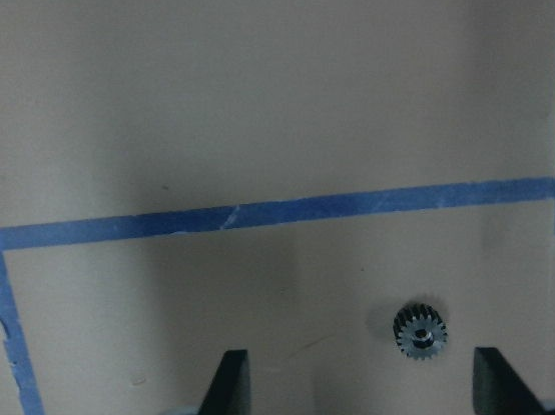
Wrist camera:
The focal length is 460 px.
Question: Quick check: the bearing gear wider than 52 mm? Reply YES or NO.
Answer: NO.

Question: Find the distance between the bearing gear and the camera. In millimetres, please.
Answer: I'd estimate 200 mm.

